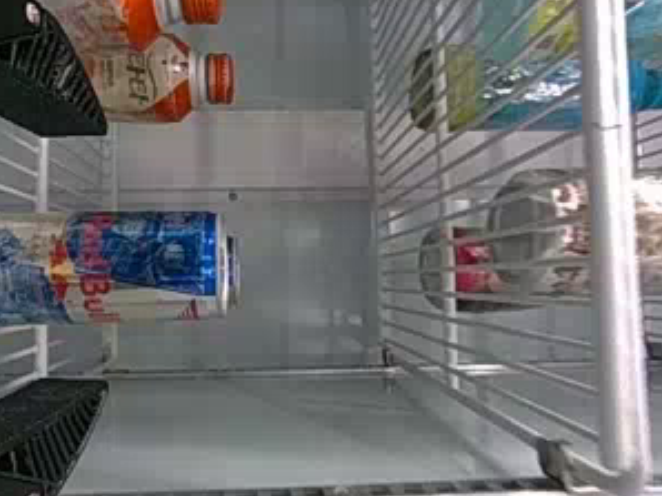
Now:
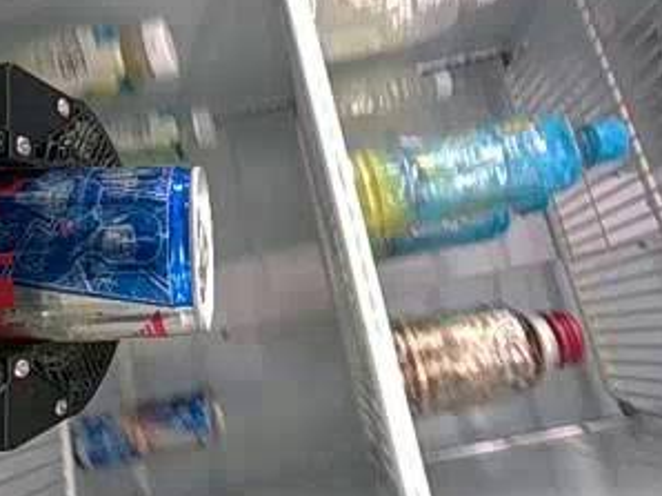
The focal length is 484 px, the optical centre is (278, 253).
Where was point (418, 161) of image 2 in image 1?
out of view
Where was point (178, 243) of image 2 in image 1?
moved
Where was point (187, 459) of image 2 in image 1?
[167, 329]
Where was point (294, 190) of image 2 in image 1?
[348, 41]
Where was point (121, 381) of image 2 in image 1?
hidden
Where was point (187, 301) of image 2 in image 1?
moved
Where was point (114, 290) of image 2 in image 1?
moved
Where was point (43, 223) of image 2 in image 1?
moved
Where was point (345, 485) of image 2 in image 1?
[359, 381]
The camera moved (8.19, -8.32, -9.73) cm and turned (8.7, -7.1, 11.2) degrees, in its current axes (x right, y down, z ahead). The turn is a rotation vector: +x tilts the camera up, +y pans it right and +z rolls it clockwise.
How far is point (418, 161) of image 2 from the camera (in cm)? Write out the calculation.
Match in image 1: out of view, so can't triangulate
Depth ≈ 32.6 cm
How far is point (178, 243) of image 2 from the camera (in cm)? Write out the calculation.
Match in image 1: it moved, so can't triangulate
Depth ≈ 13.6 cm
